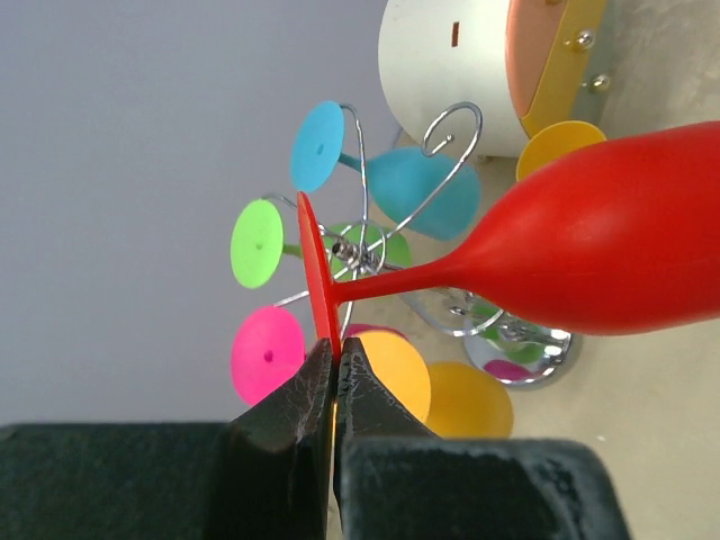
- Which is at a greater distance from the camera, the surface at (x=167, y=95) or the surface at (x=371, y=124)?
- The surface at (x=371, y=124)
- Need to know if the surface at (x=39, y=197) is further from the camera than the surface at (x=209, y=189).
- Nope
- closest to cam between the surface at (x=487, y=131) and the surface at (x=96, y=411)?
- The surface at (x=487, y=131)
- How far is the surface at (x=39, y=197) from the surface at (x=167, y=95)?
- Approx. 18.7 cm
